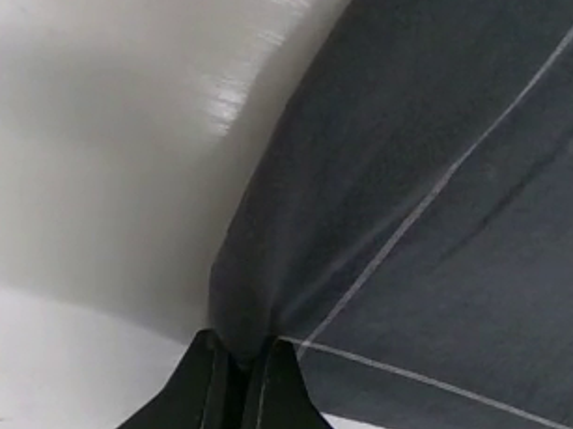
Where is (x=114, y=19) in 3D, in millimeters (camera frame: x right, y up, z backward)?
(-24, 27, -103)

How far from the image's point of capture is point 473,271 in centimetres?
14.8

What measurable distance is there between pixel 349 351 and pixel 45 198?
70mm

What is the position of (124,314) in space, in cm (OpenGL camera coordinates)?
(-3.1, -1.9, -13.8)

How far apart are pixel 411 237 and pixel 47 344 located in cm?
7.2

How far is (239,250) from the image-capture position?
0.433ft

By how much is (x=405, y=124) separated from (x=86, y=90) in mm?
52

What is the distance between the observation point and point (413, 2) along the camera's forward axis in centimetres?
11.2

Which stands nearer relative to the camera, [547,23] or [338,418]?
[547,23]

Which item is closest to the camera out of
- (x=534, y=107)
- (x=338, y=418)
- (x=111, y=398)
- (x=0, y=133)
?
(x=0, y=133)

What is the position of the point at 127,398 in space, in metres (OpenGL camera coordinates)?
(-0.034, -0.039, -0.154)

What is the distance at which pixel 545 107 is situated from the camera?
13.0cm

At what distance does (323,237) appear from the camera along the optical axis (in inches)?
5.28

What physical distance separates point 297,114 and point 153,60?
24 mm

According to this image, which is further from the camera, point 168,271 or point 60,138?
point 168,271

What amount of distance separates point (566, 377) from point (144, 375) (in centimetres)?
10.5

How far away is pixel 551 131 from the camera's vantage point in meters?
0.134

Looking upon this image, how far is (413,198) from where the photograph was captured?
0.437 ft

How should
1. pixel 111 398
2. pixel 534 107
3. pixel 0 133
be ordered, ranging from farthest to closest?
1. pixel 111 398
2. pixel 534 107
3. pixel 0 133

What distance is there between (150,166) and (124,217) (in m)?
0.011

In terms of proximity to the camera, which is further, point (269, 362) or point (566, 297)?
point (566, 297)

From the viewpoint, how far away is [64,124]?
0.111 m

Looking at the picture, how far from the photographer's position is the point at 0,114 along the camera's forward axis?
0.107m
